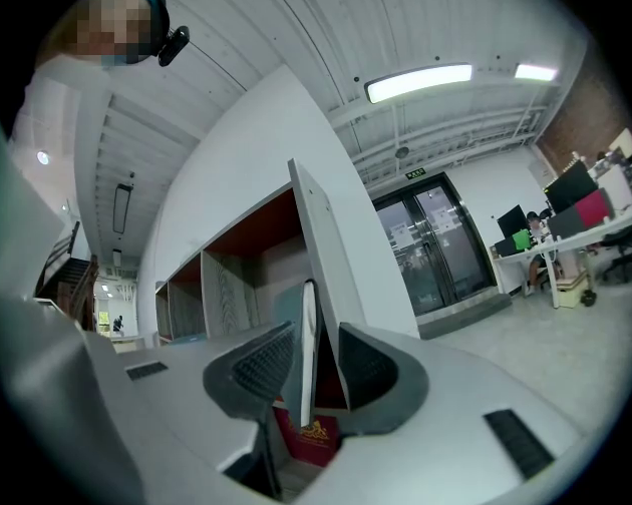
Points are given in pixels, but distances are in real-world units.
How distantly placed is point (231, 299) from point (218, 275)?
6.0cm

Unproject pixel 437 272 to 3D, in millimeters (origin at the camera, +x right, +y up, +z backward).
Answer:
(2124, -344, -2221)

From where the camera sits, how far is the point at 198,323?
437 millimetres

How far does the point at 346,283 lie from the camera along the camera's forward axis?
0.205m

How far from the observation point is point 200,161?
87.3cm

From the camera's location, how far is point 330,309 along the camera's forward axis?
138mm

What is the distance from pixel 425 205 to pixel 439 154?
1.040 m

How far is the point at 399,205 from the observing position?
8.900 feet

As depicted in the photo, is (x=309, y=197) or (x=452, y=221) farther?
(x=452, y=221)

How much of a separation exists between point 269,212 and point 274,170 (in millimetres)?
261

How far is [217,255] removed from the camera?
0.306 meters

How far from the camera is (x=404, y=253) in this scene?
254.7cm

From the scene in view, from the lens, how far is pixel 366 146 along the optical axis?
6.005 feet

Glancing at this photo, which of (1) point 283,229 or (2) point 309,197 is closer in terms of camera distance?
(2) point 309,197

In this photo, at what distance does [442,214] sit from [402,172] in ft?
3.573

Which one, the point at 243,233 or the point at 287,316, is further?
the point at 287,316

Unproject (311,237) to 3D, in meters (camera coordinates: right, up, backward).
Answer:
(-0.005, 0.015, -0.160)

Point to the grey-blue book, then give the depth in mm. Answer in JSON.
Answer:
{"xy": [308, 319], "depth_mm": 137}
